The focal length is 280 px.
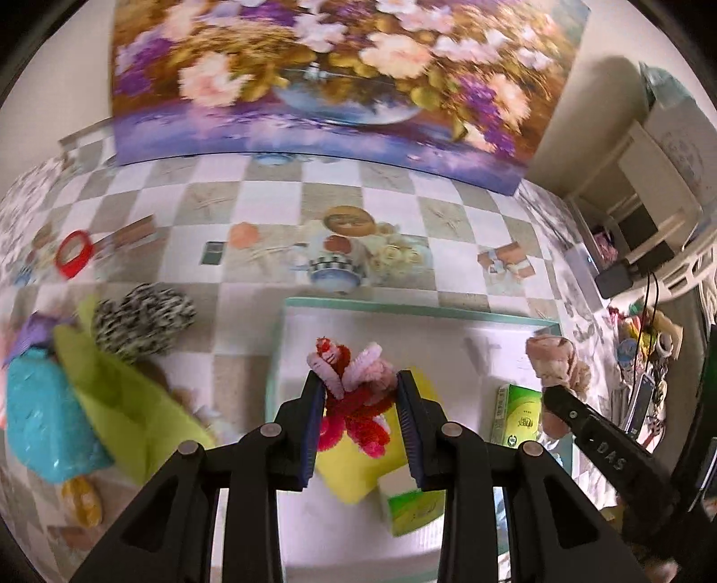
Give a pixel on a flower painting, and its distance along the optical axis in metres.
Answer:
(323,76), 0.217 metres

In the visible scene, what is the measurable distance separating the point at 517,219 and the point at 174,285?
1.417 ft

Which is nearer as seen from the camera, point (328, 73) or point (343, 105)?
point (328, 73)

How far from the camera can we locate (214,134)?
24.5 cm

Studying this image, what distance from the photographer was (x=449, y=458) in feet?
0.23

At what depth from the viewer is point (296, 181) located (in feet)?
0.90

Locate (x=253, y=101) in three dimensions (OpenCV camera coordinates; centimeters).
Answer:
(-11.5, -22.9, 22.6)

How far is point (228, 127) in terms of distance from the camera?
0.24m

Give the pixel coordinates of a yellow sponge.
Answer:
(359,467)

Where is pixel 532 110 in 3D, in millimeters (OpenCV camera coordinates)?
(240, -270, 245)

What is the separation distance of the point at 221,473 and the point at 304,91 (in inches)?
12.99

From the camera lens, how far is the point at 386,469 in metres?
0.16

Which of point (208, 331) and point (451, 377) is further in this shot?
point (451, 377)

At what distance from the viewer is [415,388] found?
4.06 inches

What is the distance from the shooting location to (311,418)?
0.283ft

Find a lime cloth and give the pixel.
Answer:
[121,404]

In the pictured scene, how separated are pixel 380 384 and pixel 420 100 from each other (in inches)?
12.29

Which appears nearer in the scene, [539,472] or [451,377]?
[539,472]

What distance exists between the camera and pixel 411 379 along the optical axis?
110 mm

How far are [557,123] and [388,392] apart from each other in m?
0.54

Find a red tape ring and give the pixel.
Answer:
[74, 254]
